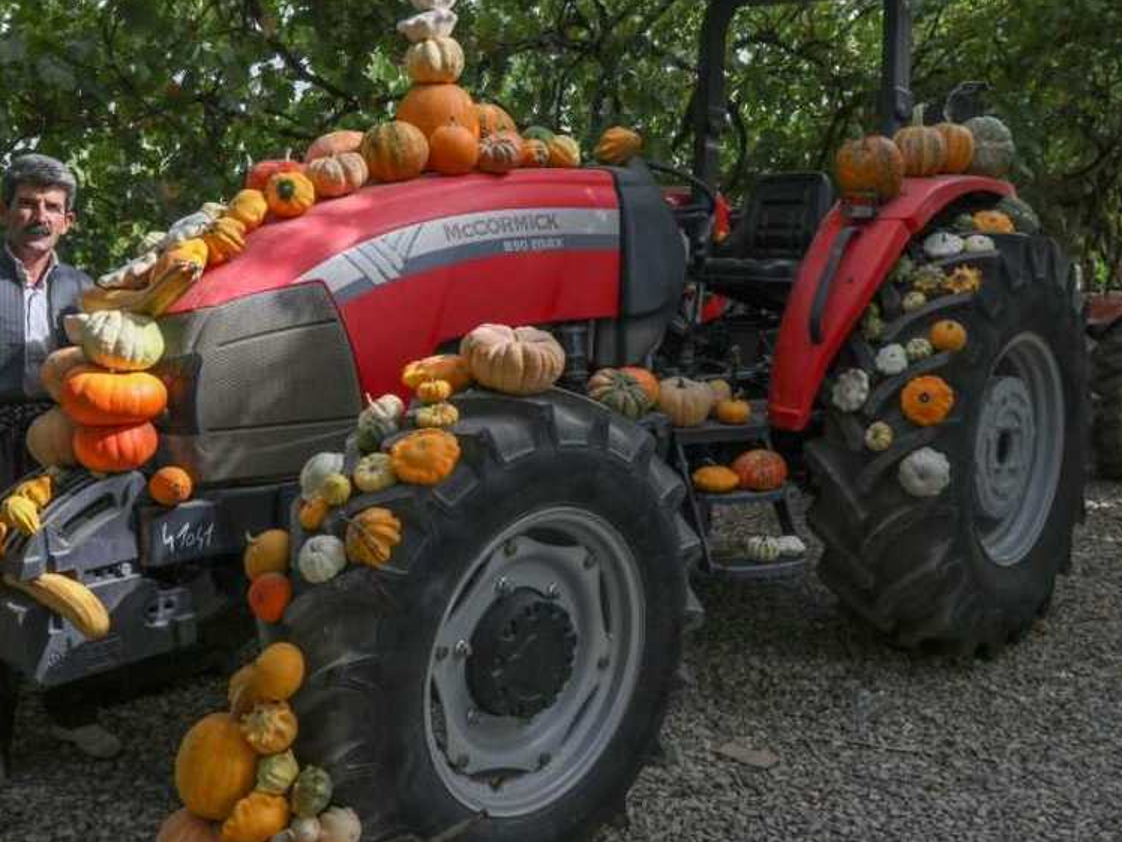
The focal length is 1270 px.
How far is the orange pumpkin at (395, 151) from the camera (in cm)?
313.5
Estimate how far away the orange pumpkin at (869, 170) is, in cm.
382.8
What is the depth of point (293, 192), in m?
2.959
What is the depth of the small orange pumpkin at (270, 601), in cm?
242.6
